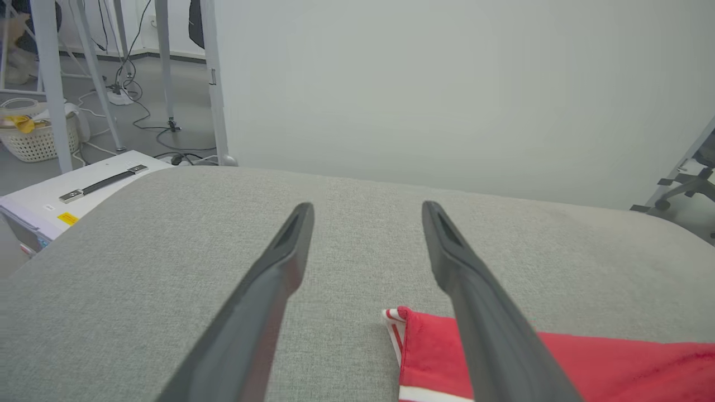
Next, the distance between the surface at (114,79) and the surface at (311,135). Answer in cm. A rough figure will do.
Straight line: 175 centimetres.
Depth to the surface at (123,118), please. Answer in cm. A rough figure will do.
Close to 123 centimetres.
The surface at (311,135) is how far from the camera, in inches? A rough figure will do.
Approximately 25 inches.
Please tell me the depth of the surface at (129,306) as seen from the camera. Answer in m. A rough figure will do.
It's about 0.21 metres away.
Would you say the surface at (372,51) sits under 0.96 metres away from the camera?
Yep.
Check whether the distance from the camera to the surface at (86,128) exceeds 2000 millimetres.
Nope.
